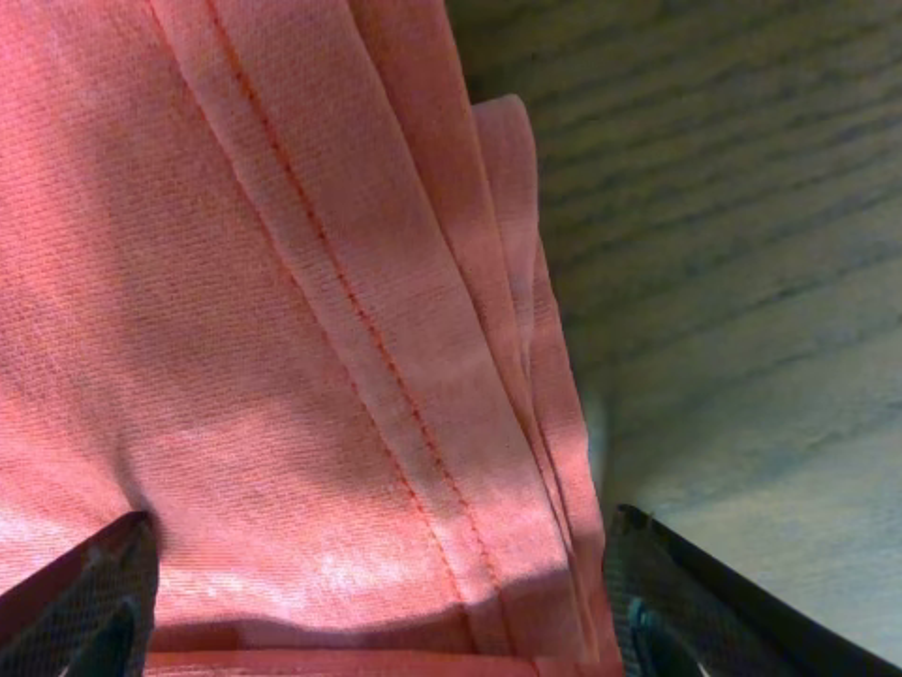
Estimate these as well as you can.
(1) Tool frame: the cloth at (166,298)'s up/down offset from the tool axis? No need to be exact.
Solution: I'd say 4 cm up.
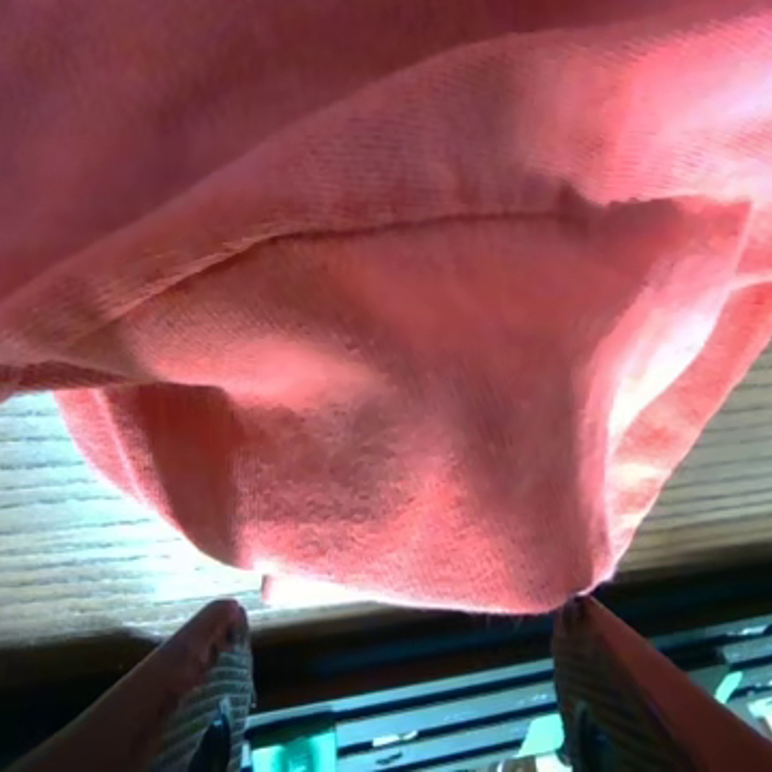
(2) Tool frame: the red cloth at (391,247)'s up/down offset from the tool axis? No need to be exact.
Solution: I'd say 5 cm up.
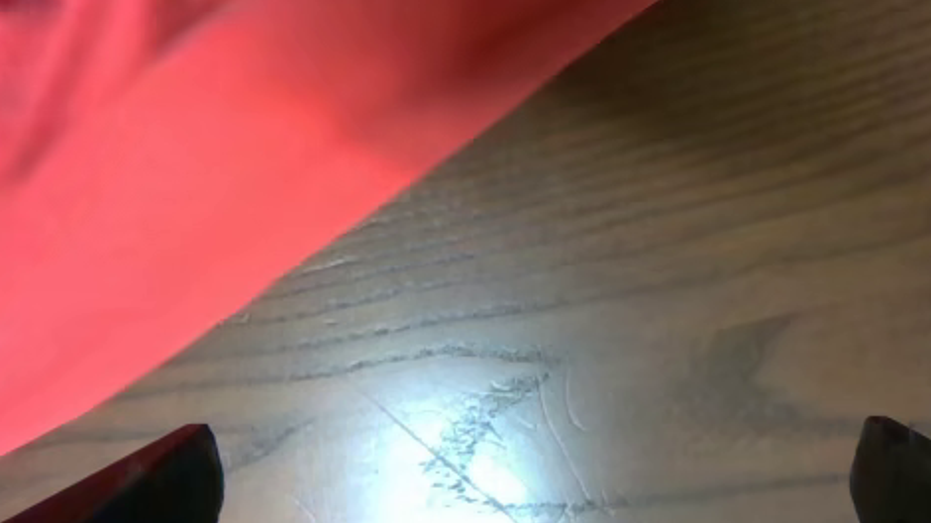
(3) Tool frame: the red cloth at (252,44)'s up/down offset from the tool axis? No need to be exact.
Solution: I'd say 4 cm up.
